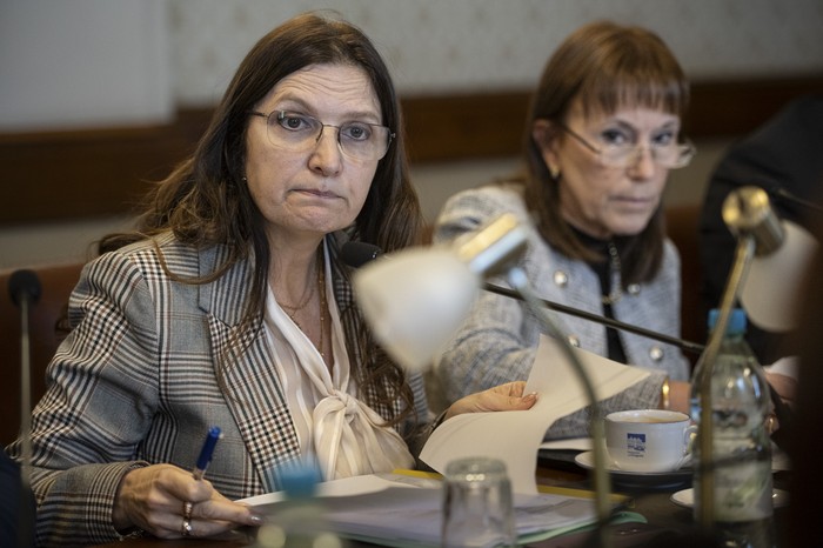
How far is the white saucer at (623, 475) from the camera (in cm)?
395.0
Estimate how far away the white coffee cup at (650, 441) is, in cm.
397.8
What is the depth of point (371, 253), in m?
3.968
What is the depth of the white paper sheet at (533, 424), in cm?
388.9
